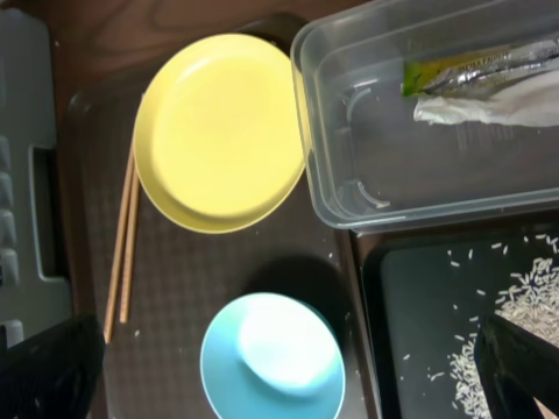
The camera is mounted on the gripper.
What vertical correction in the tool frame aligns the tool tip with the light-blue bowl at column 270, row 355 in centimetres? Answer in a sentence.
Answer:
The light-blue bowl at column 270, row 355 is 19.0 cm down.
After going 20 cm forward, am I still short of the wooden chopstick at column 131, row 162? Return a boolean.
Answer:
true
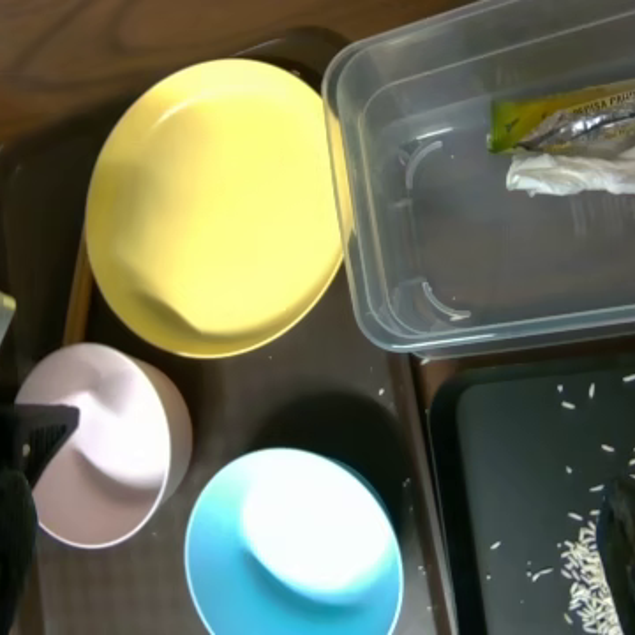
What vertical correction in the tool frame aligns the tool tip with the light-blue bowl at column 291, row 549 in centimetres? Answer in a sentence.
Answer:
The light-blue bowl at column 291, row 549 is 19.6 cm down.
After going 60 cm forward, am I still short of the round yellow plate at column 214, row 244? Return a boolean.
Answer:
false
